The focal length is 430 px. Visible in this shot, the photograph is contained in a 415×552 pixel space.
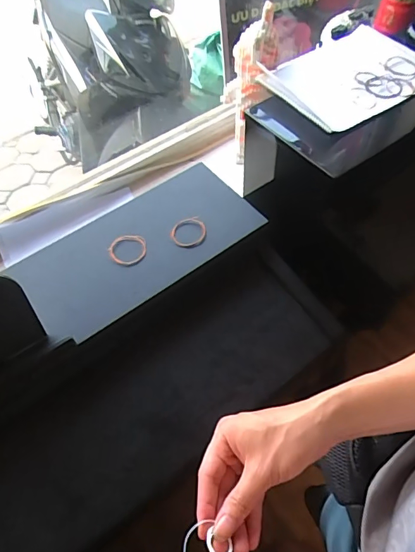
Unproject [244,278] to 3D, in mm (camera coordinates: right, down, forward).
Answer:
(62, 5, 717)

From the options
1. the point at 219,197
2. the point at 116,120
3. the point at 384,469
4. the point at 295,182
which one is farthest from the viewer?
the point at 116,120

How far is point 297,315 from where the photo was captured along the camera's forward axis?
2.341ft

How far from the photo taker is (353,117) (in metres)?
0.746

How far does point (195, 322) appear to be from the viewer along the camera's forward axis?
68.3 cm

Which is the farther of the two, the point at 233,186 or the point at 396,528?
the point at 233,186

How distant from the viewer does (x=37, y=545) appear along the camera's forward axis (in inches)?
21.90

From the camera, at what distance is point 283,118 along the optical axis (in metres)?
0.799

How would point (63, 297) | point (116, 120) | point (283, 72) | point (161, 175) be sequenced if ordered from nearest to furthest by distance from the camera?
point (63, 297) < point (283, 72) < point (161, 175) < point (116, 120)

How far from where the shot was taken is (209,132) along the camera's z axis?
1.123 metres

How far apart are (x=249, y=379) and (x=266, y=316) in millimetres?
108

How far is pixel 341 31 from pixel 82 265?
2.537 feet

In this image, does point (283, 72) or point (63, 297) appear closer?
point (63, 297)

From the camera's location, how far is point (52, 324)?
64.1cm

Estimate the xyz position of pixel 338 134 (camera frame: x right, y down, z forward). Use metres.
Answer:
(0.227, -0.245, 0.735)

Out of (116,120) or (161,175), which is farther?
(116,120)

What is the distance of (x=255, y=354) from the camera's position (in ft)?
2.256

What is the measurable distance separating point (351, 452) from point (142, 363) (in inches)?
13.15

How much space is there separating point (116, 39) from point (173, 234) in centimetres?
135.8

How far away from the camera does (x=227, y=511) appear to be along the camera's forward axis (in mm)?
356

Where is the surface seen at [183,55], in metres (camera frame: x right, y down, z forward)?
(-0.100, -0.902, 1.739)

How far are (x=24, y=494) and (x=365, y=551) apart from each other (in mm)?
432

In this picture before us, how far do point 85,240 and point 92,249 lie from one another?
23mm
